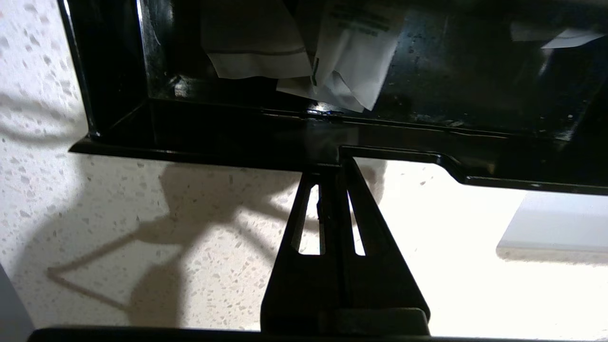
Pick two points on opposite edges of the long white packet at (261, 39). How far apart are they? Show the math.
True size ≈ 4.2 cm
Opposite edges: (201, 39), (301, 39)
Apparent size = 301 - 201 = 100 px
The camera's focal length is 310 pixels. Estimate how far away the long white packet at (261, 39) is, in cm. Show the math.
Distance from the camera = focal length * true size / apparent size = 310 * 4.2 / 100 = 13.0 cm
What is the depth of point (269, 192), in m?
0.179
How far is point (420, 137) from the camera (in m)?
0.143
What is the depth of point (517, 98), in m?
0.148
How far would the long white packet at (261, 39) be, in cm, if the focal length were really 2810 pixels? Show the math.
Distance from the camera = focal length * true size / apparent size = 2810 * 4.2 / 100 = 118.0 cm
